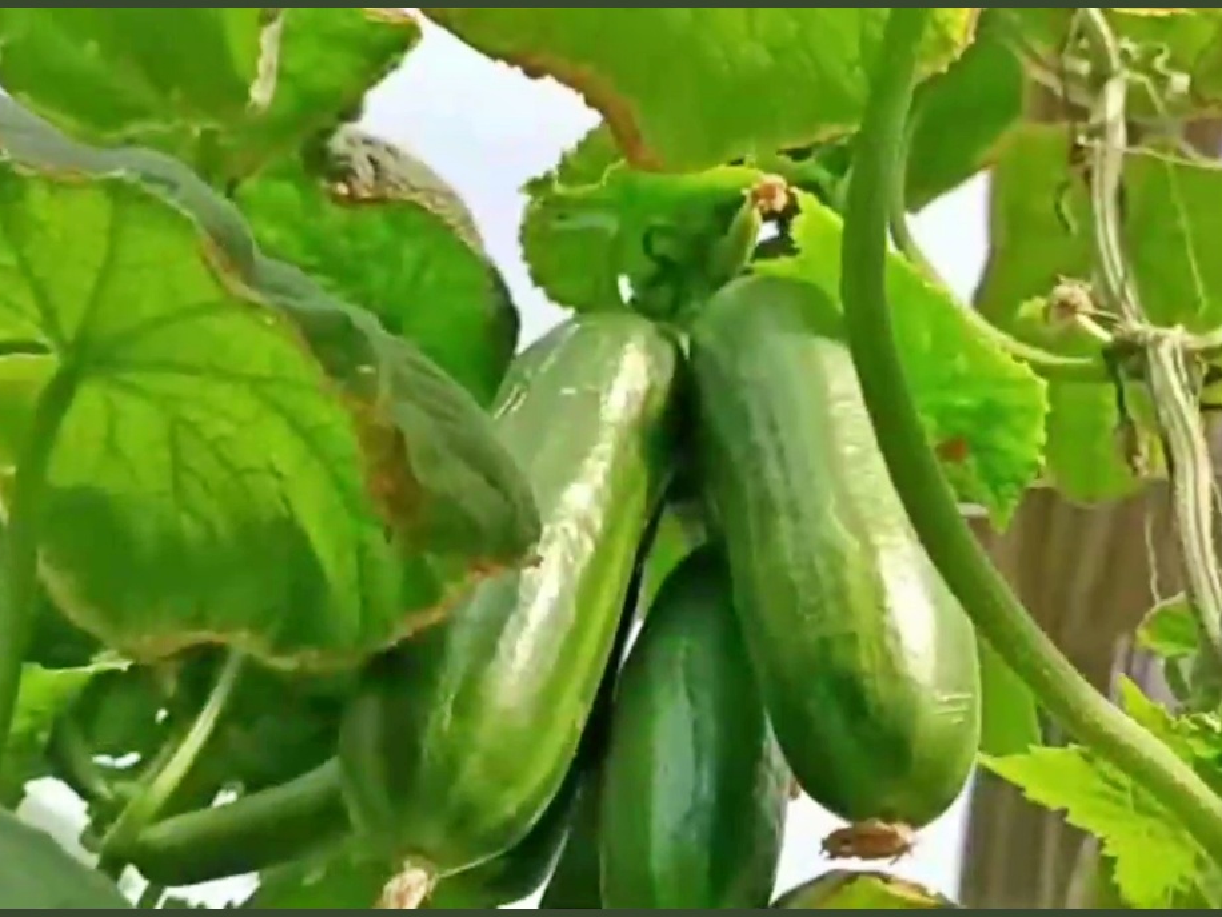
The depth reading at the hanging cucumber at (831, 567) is 92 centimeters.
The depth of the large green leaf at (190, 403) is 87 centimeters.
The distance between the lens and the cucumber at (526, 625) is 90 centimeters.
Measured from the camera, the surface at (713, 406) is 102 centimeters away.
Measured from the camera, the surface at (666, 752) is 92 centimeters away.
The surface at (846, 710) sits 89 centimeters from the camera.
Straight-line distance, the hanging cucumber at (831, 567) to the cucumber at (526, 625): 8 centimeters.
